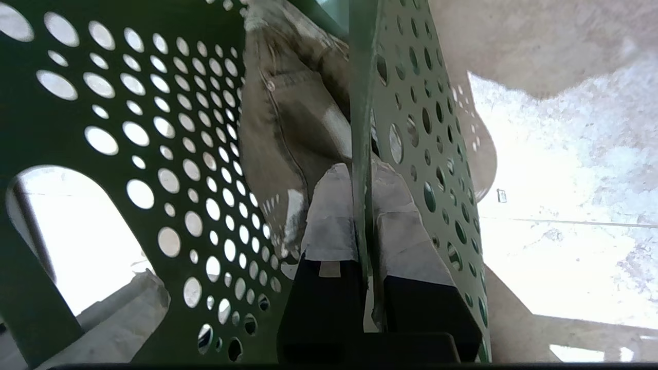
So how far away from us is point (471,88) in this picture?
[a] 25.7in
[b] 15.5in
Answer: b
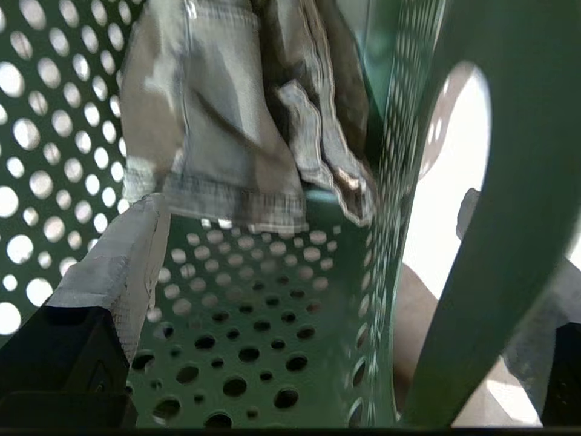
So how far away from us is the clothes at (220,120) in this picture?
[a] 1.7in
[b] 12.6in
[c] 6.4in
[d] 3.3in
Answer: b
